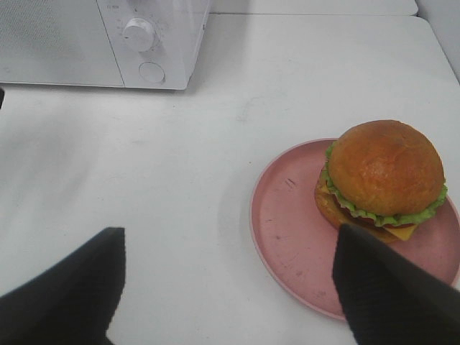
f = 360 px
### which direction should the robot hand go, and how much, to face the round button at (151, 71) straight on
I need it in mm. Use signs: + is right and up.
-101, +7

### How far up or down in the gripper frame must the TCP shift to be aligned with the microwave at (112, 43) in mm? Use signs: + is up.
+45

### How far apart are the fingertips and the burger in mm?
236

### For alignment with the microwave, would you move the gripper left or right?
left

### To center the gripper on the pink plate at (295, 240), go left or right?
right

### How far to go forward till I'm level with the pink plate in mm?
223

